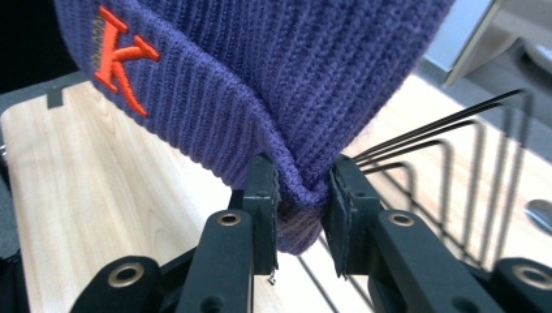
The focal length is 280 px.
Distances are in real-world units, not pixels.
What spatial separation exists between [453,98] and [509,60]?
528mm

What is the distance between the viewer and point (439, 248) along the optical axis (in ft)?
0.19

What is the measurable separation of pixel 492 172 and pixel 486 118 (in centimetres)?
113.2

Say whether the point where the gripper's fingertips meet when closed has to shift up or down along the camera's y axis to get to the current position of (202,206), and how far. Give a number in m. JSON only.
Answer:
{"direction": "down", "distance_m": 0.053}

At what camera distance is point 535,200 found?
344mm

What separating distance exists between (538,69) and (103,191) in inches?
79.41

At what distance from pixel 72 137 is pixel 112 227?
0.17 m

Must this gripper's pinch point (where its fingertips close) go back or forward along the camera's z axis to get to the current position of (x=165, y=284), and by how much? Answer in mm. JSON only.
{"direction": "back", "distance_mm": 52}

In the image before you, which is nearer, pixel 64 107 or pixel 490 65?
pixel 64 107

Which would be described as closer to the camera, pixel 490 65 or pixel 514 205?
pixel 514 205

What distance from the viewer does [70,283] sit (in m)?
0.28

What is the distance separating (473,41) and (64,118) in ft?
4.90

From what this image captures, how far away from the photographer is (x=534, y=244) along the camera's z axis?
310 millimetres

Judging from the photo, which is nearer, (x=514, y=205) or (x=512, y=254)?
(x=512, y=254)

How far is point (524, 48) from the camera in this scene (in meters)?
1.59

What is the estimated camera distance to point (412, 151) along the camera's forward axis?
386mm

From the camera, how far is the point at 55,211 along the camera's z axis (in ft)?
1.07

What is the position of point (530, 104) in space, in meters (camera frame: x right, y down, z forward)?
(1.192, -0.239, 1.314)

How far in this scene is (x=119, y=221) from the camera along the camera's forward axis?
32.1 cm

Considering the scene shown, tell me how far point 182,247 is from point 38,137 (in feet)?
0.91

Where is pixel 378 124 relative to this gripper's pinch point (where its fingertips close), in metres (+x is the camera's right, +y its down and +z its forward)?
(0.142, -0.053, 0.302)

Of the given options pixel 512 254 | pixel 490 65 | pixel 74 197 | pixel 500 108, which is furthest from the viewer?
pixel 490 65

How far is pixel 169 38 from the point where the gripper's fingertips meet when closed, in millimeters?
75

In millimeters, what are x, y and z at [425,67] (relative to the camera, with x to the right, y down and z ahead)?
(770, -458, 1449)

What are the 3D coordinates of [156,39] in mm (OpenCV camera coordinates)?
(-49, -48, 117)

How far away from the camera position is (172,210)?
32.9cm

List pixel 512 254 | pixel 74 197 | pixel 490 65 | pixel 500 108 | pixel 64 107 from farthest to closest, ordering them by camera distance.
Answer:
1. pixel 490 65
2. pixel 500 108
3. pixel 64 107
4. pixel 74 197
5. pixel 512 254
